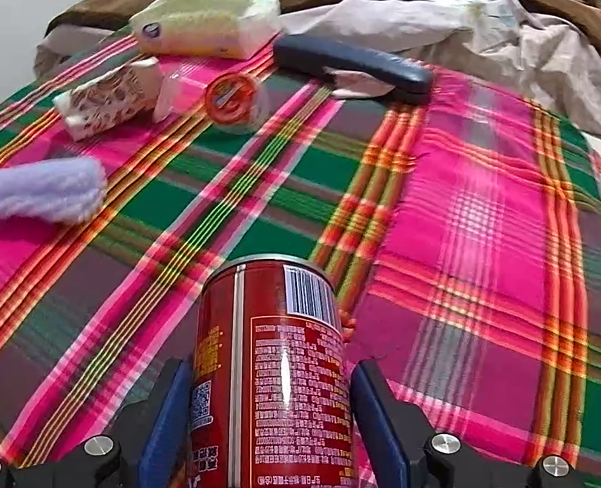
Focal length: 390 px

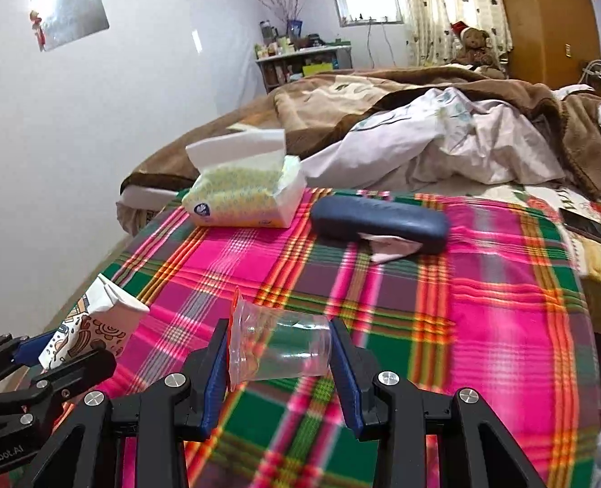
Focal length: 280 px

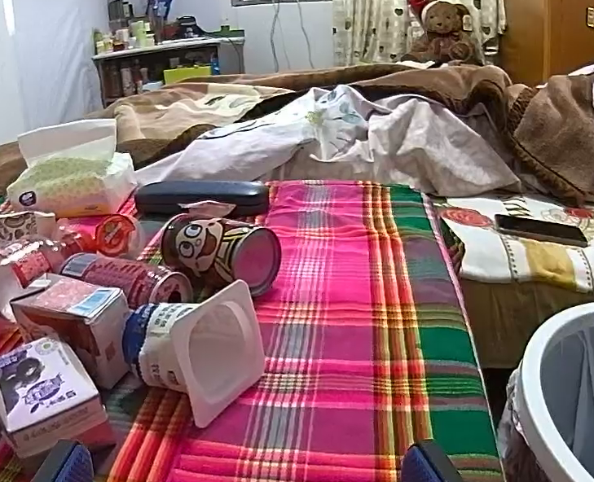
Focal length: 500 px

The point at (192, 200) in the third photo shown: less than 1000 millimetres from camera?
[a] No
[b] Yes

b

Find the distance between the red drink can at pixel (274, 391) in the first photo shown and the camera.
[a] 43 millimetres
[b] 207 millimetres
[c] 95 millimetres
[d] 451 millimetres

c

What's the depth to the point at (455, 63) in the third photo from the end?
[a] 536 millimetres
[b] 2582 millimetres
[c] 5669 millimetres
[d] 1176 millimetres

a

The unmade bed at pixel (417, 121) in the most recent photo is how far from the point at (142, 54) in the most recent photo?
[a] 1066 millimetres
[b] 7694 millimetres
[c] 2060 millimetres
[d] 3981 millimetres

c

